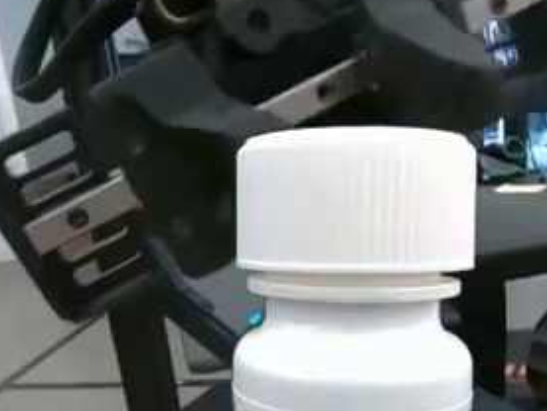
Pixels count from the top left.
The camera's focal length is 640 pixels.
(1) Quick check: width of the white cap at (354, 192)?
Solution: 1.8 centimeters
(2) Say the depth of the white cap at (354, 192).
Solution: 7.7 centimeters
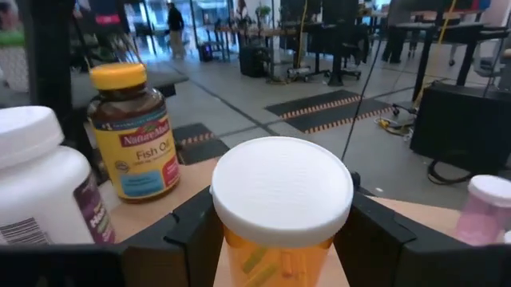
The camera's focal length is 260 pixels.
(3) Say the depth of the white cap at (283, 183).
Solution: 8.2 centimeters
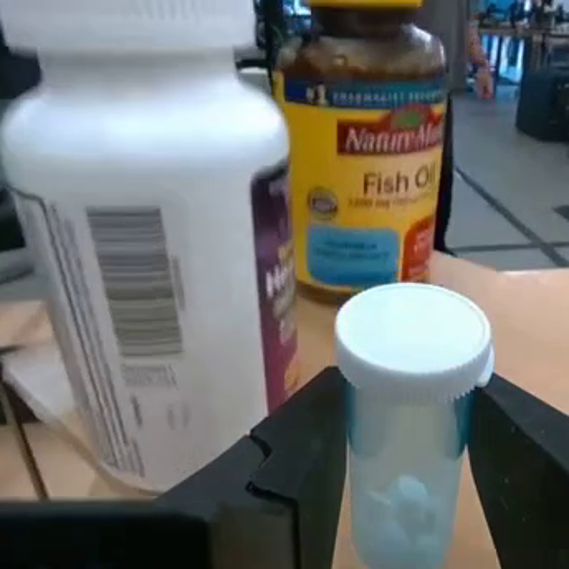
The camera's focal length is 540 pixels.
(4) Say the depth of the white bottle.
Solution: 10.5 centimeters
